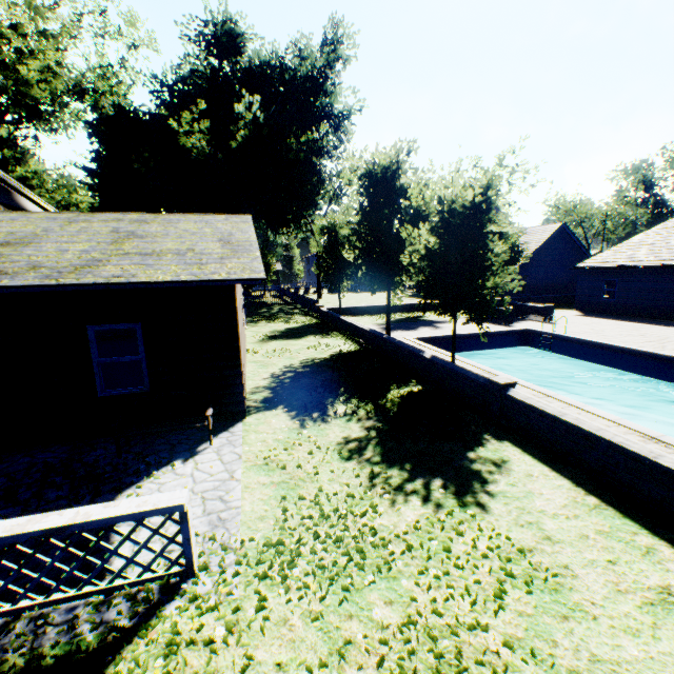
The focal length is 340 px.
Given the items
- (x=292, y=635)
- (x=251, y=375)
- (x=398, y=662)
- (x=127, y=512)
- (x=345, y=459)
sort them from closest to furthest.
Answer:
1. (x=398, y=662)
2. (x=292, y=635)
3. (x=127, y=512)
4. (x=345, y=459)
5. (x=251, y=375)

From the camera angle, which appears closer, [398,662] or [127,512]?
[398,662]

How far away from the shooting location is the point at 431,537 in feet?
14.7

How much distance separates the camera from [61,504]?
541cm

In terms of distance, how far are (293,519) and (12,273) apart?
20.9ft

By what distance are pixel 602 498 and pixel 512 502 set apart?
1425 millimetres

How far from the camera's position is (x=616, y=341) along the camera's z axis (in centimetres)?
1584

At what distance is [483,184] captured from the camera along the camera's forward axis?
33.4ft

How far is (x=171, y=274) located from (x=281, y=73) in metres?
52.9

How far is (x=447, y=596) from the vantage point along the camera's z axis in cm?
368

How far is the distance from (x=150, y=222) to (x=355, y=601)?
36.9ft

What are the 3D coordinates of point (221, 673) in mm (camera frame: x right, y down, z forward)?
(-1049, 3060, 3064)

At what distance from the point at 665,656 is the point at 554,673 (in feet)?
3.58

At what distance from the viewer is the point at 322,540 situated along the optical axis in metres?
4.49

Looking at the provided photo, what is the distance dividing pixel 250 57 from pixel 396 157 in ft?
128

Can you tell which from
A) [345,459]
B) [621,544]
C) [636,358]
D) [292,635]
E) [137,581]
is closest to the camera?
[292,635]

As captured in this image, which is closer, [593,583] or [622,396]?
[593,583]

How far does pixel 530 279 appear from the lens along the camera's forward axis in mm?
33969

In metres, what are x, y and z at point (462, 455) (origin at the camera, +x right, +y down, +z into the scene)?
(2.44, 2.30, 6.54)

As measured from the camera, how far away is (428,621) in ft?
11.4

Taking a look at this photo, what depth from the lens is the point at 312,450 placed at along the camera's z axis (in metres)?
6.85

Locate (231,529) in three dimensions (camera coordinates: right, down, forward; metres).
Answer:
(-1.51, 2.74, 4.80)
